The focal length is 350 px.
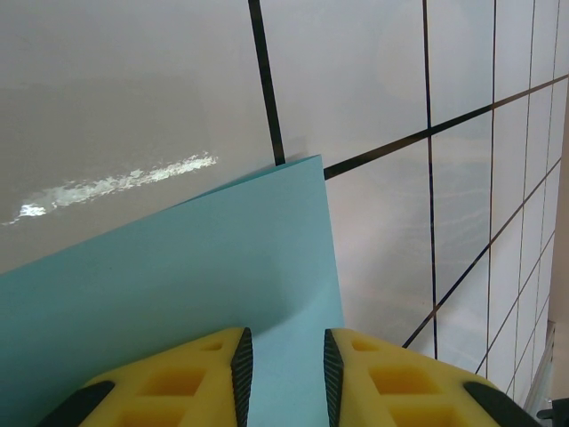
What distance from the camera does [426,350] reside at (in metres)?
0.197

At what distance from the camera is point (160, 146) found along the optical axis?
0.248ft

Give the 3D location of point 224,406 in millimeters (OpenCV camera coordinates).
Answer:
(-10, 33, 60)

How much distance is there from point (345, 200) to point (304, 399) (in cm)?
7.1

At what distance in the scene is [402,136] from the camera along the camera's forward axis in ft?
0.490

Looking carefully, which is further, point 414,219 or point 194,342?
point 414,219

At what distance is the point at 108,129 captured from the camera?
0.222 ft

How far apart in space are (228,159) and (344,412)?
0.061 m

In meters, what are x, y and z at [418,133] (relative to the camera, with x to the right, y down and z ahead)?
(0.062, -0.037, 0.159)

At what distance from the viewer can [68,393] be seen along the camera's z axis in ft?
0.223

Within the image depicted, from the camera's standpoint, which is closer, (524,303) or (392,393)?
(392,393)

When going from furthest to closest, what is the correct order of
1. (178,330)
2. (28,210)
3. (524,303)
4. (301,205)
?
(524,303) → (301,205) → (178,330) → (28,210)

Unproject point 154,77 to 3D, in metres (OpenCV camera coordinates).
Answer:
(-0.027, -0.029, 0.073)

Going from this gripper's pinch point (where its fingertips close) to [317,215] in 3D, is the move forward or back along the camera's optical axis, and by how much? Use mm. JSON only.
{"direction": "forward", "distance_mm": 20}

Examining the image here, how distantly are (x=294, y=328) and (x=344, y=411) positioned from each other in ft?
0.153

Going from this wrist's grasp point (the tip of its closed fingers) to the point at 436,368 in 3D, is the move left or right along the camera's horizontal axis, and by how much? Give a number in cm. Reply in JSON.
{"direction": "right", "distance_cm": 2.8}

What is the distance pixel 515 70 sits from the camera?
10.17 inches

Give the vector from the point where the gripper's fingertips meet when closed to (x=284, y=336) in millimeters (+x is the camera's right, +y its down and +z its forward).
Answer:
(-1, 4, 16)

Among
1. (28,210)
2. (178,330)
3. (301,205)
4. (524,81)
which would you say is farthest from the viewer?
(524,81)

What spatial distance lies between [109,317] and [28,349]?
0.014 m

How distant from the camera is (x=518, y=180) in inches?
11.89

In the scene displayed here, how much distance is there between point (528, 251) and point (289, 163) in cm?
37.1

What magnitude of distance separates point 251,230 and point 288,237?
0.015 m

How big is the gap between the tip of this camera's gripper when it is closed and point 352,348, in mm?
22

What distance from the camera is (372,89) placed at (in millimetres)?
129

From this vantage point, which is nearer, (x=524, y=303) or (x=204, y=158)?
(x=204, y=158)

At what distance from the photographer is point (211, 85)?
0.083 m
